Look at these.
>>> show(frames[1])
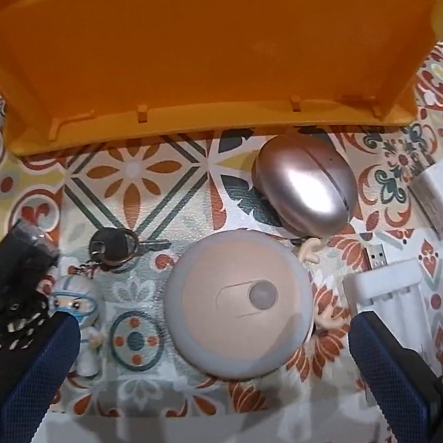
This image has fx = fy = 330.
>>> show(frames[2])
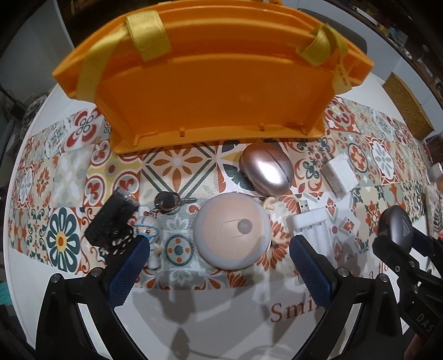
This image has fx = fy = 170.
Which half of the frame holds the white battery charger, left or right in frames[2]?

right

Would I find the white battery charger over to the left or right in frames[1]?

right

